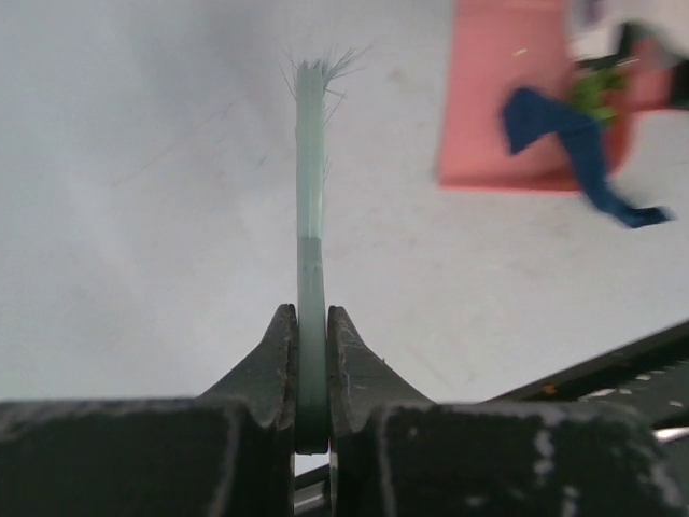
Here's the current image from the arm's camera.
> Do we move right or left to line up with the pink dustpan near (510, 53)?
right
